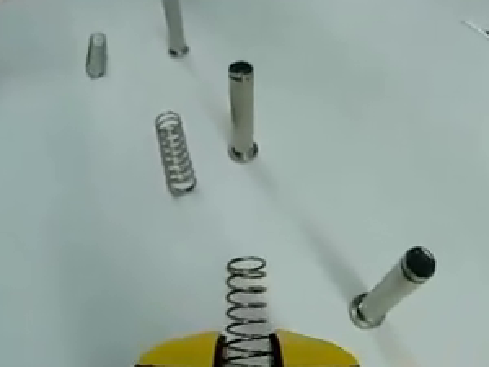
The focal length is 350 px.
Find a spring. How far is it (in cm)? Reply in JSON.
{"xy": [246, 299], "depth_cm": 14.8}
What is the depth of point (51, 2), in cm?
36.6
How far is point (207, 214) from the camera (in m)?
0.174
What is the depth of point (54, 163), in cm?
19.7
